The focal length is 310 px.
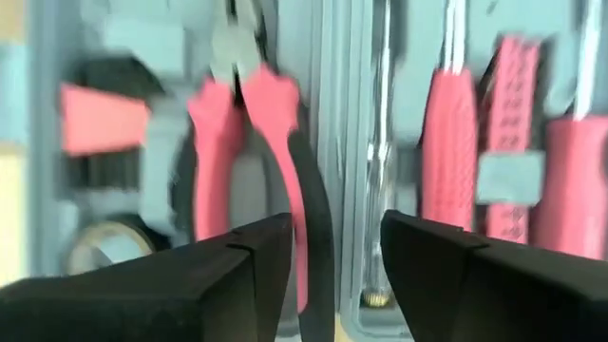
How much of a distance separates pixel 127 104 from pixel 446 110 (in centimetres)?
13.7

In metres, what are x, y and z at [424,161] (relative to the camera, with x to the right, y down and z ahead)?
(0.052, -0.005, 0.134)

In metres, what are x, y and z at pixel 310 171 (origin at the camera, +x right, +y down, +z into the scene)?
(0.002, 0.000, 0.113)

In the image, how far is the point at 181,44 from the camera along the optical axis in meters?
0.129

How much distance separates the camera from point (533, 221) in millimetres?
136

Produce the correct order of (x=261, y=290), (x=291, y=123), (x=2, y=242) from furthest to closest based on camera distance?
1. (x=2, y=242)
2. (x=291, y=123)
3. (x=261, y=290)

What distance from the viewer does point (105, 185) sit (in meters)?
0.132

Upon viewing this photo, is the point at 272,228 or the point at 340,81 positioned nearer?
the point at 272,228

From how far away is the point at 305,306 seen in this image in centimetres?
10.9

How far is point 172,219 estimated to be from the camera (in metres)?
0.130

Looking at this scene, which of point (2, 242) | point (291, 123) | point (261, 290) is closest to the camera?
point (261, 290)

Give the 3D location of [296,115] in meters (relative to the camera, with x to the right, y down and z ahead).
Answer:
(-0.003, -0.022, 0.118)

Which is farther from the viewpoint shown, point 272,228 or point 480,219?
point 480,219

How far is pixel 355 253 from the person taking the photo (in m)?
0.133

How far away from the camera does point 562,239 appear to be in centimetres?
13.2

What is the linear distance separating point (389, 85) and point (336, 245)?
73mm

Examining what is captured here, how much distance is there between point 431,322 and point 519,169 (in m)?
0.092

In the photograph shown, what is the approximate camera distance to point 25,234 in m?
0.132

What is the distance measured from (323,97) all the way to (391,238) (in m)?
0.067

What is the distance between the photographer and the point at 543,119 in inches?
5.29

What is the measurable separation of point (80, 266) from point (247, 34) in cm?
12.1
